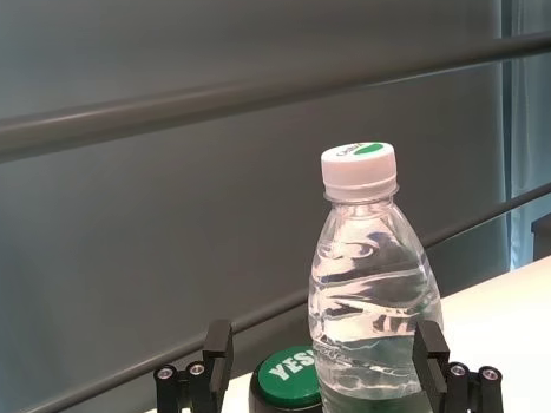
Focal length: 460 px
the point at (548,351) depth from viewpoint (m)	0.377
farther item, the bottle seen at (371,290) vs the point at (143,214)	point at (143,214)
further back: the point at (483,268) or the point at (531,51)	point at (483,268)
the point at (223,66) z distance from camera (m)	0.841
depth at the point at (56,72) (m)	0.725
